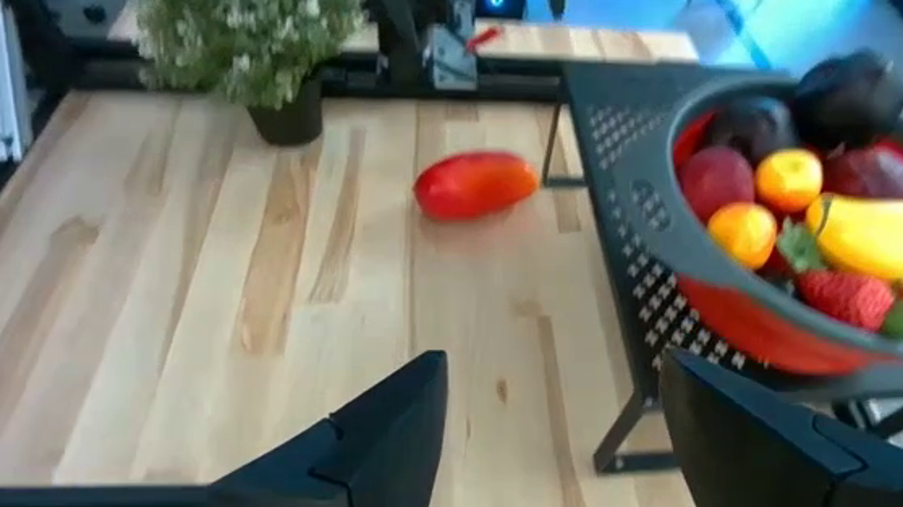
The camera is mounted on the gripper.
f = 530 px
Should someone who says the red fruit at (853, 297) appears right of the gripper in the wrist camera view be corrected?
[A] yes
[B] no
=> B
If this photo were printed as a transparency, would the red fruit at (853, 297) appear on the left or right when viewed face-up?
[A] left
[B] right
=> B
